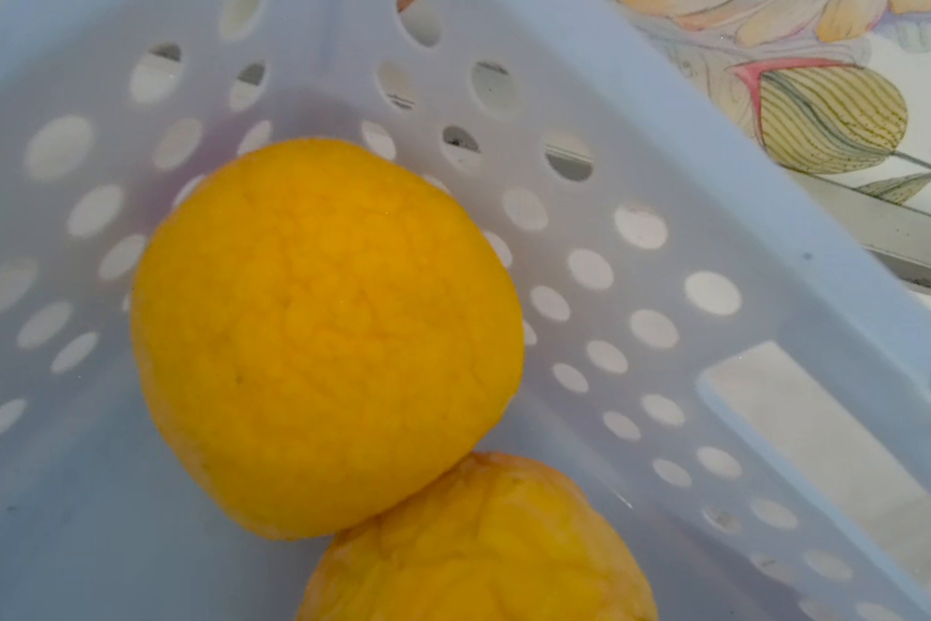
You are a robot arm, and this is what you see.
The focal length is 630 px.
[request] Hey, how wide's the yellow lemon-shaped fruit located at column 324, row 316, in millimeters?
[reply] 53 millimeters
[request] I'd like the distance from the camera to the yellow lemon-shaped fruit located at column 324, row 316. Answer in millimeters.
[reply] 83 millimeters
